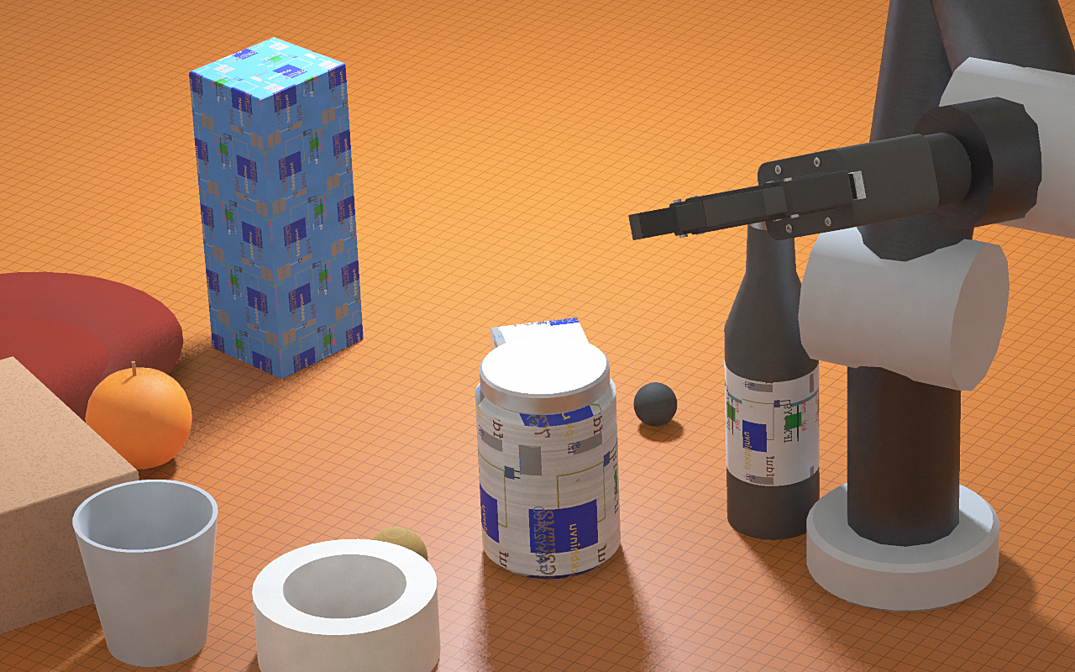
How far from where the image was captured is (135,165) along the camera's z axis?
301.1 centimetres

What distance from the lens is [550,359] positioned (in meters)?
2.41

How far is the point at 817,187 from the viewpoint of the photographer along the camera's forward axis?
2.00m

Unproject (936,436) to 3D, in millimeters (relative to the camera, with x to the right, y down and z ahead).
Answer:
(245, 62, 2350)

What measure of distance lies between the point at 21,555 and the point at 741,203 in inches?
23.95

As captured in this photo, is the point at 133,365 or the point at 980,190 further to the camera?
the point at 133,365

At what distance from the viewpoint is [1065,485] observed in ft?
8.24

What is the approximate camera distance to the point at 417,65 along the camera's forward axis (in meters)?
3.17

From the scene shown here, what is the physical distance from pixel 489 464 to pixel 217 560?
0.20 meters

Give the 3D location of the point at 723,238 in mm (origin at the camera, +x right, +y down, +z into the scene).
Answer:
(139, -72, 2855)

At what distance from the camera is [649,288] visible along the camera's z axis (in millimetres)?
2787

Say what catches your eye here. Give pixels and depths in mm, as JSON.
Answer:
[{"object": "bottle", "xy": [770, 397], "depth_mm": 2414}]

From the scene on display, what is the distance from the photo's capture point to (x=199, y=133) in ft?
8.68

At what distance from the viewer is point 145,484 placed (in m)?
2.38

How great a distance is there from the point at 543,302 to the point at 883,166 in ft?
2.44

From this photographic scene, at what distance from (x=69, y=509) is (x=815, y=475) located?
0.48m

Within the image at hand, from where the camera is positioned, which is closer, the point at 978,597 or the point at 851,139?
the point at 978,597

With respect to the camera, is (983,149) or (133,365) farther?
(133,365)
